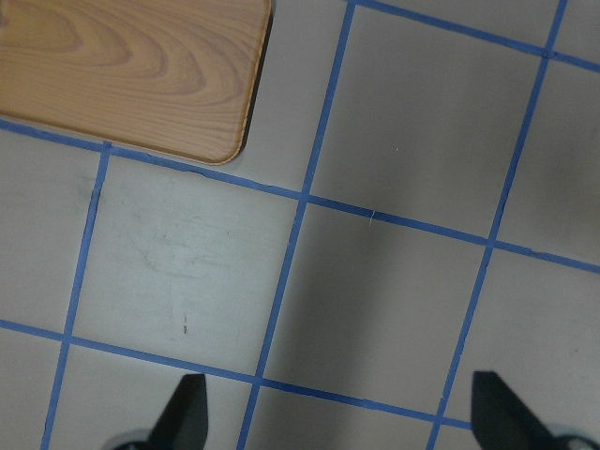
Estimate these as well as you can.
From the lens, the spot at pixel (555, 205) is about 0.542 metres away.
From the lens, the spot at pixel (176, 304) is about 0.535 metres away.
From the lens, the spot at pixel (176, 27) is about 0.502 metres away.
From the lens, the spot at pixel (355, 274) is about 0.540 metres away.
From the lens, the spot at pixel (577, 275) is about 0.552 metres away.
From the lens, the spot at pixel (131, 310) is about 0.534 metres away.
